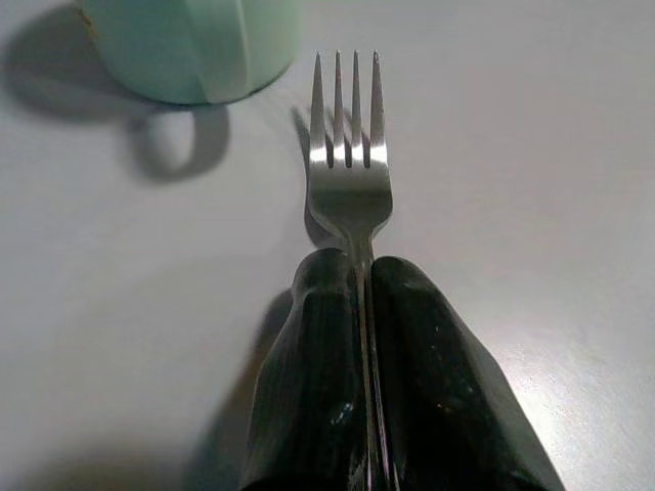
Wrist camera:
Quick one: depth of the fork at 355,153? Roughly is fine. -> 13 cm
how far away is pixel 211,33 from the camera in this shot
Roughly is fine. -> 11 cm
9.9 cm — is pixel 602,161 closer than that to the camera? -> No
Pixel 147,78 or pixel 338,338, which one's closer? -> Pixel 338,338
What depth does the camera see pixel 304,247 at? Roughly is fine. -> 12 cm
Estimate the real-world distance between the fork at 355,153 and pixel 147,78. Roughly is fine. -> 7 cm
How much is the distance from pixel 602,161 to pixel 304,247? Roughly is fine. -> 11 cm
